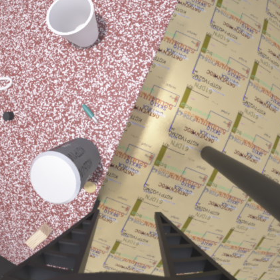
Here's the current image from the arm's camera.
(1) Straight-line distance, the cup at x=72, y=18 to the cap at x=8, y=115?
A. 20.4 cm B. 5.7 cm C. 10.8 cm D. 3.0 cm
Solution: A
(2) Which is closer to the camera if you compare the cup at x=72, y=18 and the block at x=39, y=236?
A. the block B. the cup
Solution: B
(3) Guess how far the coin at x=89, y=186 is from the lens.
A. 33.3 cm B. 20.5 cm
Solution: A
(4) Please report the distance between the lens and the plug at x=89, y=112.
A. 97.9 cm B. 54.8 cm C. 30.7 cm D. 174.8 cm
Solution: C
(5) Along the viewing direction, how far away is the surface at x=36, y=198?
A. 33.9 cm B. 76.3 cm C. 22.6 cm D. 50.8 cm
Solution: A
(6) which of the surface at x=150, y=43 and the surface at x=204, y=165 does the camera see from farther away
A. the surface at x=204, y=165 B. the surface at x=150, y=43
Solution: A
